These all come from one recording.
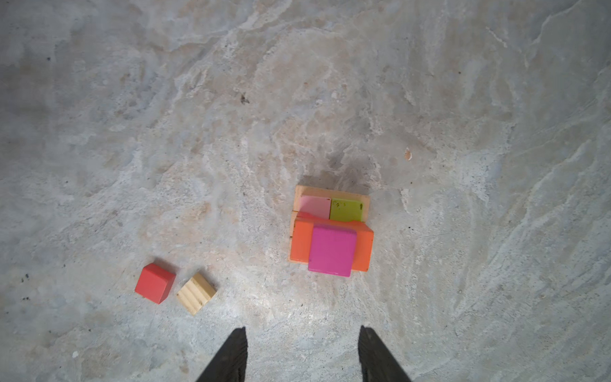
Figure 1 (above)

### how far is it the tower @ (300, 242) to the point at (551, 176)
26.3 cm

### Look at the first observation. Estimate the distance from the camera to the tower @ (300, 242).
16.9 cm

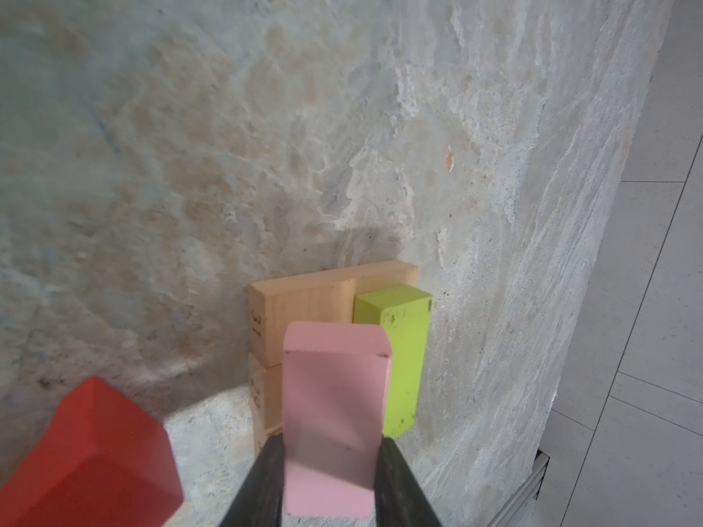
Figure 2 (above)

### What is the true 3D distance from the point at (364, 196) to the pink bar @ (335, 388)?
7.5 cm

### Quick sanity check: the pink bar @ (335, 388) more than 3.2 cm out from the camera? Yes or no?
yes

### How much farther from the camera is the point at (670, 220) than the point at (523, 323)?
11.1 cm

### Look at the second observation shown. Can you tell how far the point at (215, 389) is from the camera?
9.9 cm

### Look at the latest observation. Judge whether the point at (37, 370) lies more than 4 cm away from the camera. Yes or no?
yes

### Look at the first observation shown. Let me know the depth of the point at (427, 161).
23.9 cm

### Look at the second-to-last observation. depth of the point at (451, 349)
24.3 cm

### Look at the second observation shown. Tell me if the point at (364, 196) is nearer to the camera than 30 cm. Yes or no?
yes

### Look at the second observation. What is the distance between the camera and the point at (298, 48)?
9.5 cm

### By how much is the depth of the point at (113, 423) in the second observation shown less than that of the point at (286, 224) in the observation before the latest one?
18.1 cm

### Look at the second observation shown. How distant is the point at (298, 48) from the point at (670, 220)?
50.0 cm

